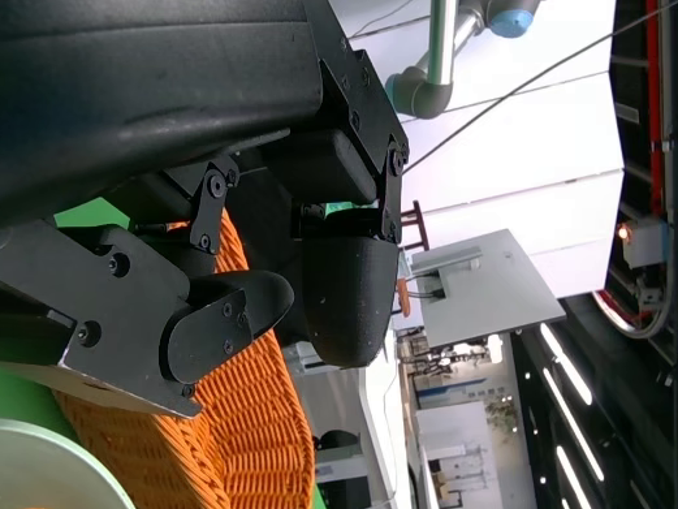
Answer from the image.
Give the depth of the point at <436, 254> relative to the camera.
approximately 161 centimetres
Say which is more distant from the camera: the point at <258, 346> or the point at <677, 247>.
the point at <677, 247>
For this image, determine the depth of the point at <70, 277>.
approximately 8 centimetres
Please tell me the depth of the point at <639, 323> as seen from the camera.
approximately 457 centimetres
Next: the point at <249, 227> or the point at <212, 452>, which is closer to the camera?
the point at <212, 452>
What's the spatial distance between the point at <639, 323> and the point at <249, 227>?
approximately 469 centimetres
